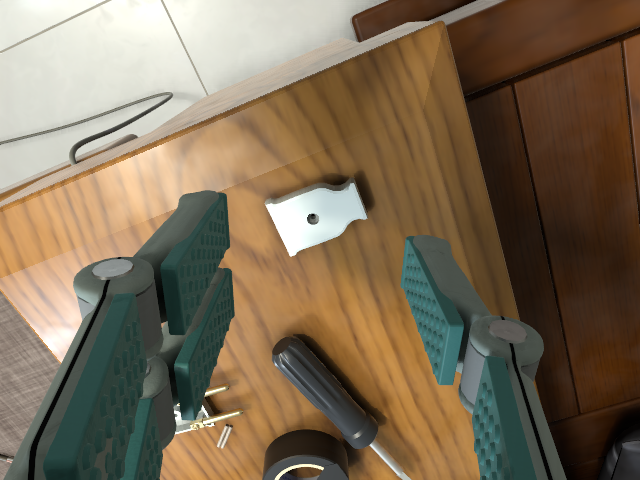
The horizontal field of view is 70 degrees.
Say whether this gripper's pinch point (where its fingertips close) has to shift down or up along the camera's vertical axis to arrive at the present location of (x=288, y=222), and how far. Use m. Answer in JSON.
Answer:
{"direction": "up", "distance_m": 0.021}

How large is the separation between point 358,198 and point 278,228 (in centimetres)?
3.9

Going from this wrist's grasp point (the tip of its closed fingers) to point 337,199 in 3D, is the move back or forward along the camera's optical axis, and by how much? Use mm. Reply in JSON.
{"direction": "forward", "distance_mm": 70}

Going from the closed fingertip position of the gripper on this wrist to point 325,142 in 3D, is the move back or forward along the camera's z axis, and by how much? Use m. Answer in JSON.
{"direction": "forward", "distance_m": 0.067}

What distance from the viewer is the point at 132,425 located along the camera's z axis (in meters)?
0.08

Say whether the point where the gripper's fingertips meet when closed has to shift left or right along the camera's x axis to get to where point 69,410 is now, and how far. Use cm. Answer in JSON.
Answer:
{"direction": "left", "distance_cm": 3.2}

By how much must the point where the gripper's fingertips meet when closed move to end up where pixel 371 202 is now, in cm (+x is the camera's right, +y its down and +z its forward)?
(2.5, -3.1, 7.9)

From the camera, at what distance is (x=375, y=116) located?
0.20 m

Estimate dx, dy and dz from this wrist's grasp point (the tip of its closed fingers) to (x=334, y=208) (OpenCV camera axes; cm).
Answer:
(0.7, -2.7, 7.2)

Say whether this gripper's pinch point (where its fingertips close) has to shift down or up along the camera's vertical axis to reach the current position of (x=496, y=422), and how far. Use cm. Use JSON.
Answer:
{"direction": "down", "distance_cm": 1.8}

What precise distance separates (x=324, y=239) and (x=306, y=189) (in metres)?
0.03

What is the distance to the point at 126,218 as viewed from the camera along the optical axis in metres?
0.21

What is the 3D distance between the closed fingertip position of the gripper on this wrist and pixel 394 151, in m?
0.09

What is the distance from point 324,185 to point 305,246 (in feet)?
0.10

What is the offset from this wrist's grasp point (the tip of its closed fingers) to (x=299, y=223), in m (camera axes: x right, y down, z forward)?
(-0.008, -0.021, 0.075)

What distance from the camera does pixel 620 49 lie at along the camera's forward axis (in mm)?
318

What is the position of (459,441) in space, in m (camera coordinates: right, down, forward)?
(0.085, 0.123, 0.278)

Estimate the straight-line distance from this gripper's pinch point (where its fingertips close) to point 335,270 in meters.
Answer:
0.09

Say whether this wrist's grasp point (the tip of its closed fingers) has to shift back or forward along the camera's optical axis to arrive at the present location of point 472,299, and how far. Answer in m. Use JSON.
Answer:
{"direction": "back", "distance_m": 0.022}

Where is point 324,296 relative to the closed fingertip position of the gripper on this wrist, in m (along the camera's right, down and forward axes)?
(0.003, 0.016, 0.100)
